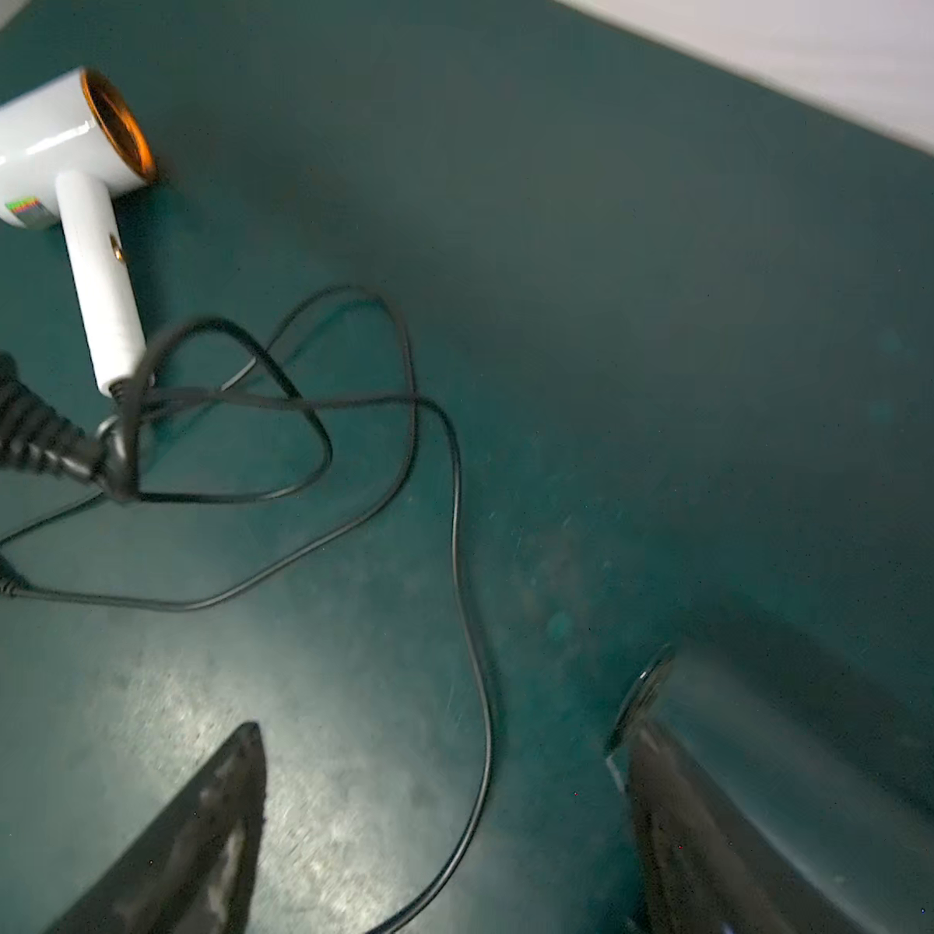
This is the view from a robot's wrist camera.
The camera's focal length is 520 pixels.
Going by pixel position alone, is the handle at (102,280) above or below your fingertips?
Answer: Above.
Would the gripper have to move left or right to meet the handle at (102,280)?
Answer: Left.
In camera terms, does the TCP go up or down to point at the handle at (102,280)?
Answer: Up.
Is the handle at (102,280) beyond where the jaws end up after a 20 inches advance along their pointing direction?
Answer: No.
